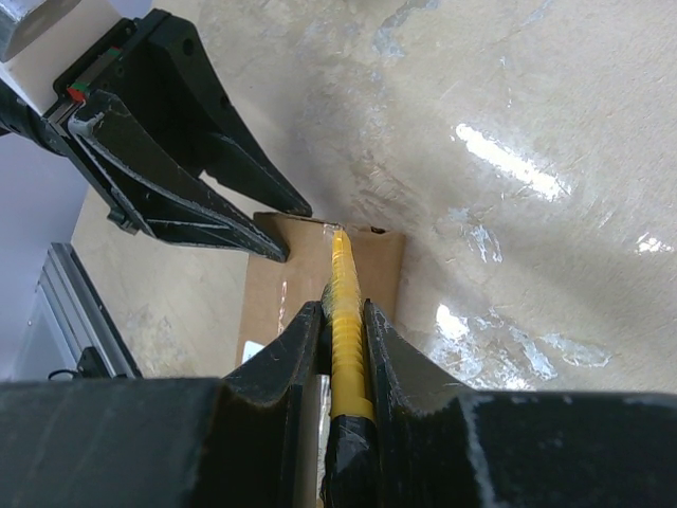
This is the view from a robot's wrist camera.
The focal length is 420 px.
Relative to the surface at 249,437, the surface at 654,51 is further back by 15.4 cm.
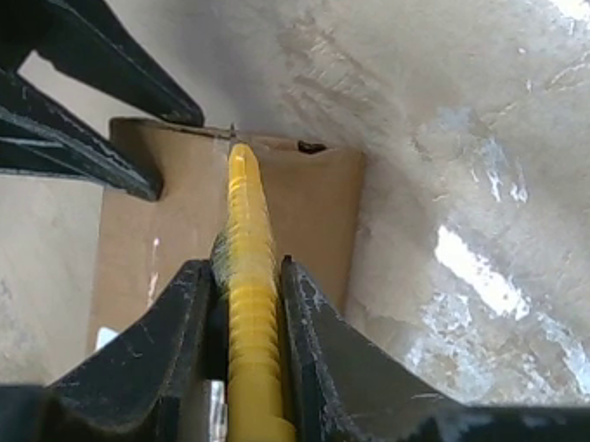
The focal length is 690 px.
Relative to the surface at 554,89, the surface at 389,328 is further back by 4.1 cm.
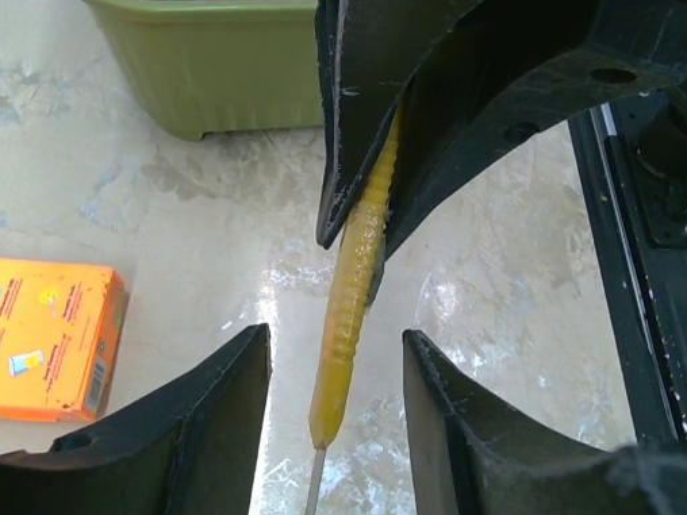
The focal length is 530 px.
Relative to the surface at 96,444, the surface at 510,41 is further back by 3.7 cm.
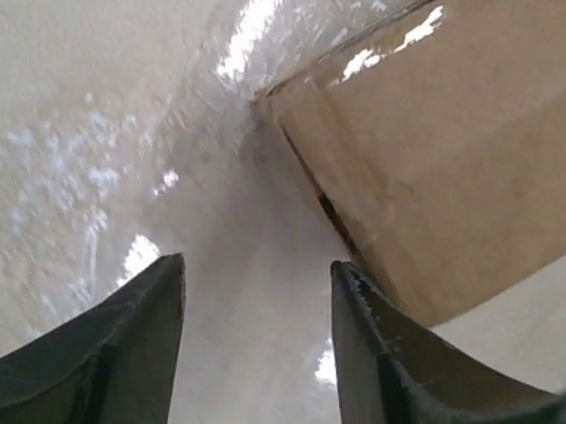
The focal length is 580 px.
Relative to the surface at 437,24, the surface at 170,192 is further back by 7.9 cm.
